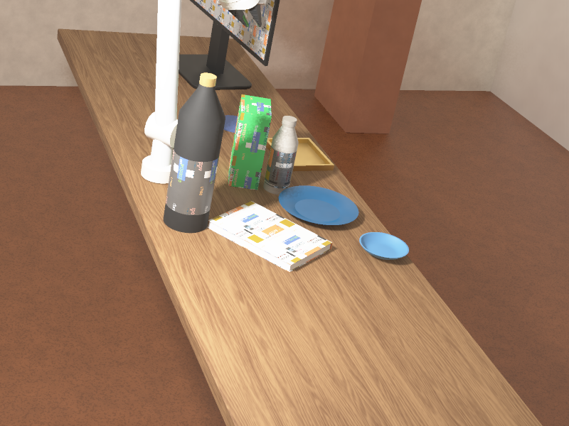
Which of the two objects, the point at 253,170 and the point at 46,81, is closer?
the point at 253,170

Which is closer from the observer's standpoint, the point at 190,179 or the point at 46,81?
the point at 190,179

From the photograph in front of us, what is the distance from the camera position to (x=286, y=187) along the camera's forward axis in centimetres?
236.5

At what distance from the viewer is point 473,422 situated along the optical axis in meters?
1.773

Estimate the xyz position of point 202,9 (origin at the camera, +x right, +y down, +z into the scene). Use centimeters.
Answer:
(-21.6, -53.5, 290.7)

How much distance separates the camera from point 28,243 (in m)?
3.642

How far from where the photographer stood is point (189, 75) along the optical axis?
285.0cm

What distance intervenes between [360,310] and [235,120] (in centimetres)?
80.8

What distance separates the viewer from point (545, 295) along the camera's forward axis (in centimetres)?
396.7

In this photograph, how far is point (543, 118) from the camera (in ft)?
17.770

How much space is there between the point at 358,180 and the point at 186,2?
1.134m

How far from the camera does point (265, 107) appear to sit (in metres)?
2.323

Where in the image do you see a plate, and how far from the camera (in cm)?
(318, 205), 234.4 cm

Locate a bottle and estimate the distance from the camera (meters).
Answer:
(195,159), 2.073 meters

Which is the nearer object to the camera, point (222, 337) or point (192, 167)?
point (222, 337)

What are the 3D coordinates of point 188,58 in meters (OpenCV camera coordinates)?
(-0.256, -0.413, 2.958)

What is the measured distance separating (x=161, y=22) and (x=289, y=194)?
0.467 metres

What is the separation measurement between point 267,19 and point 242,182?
1.530 ft

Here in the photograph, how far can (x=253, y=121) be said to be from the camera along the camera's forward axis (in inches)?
90.06
